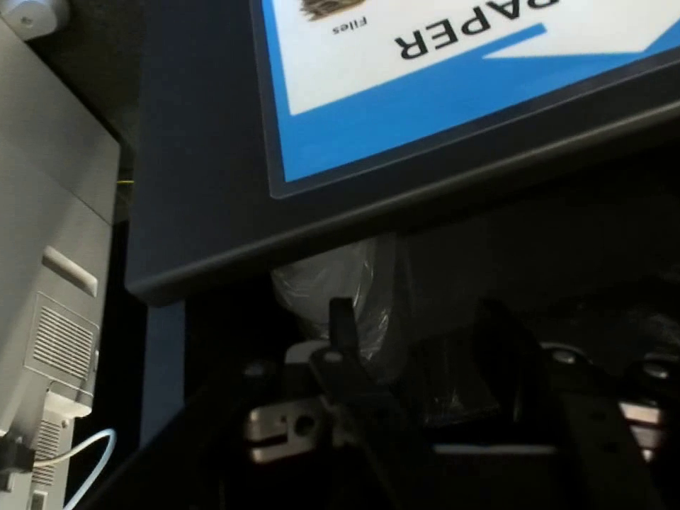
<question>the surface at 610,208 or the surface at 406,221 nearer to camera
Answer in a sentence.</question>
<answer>When the surface at 610,208 and the surface at 406,221 are compared by distance to the camera, the closer is the surface at 406,221.</answer>
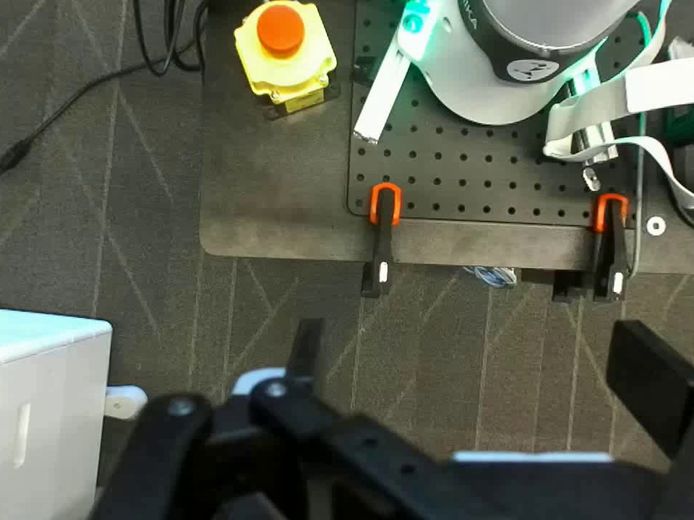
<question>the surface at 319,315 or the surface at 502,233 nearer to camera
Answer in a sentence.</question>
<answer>When the surface at 319,315 and the surface at 502,233 are compared by distance to the camera, the closer is the surface at 502,233.</answer>
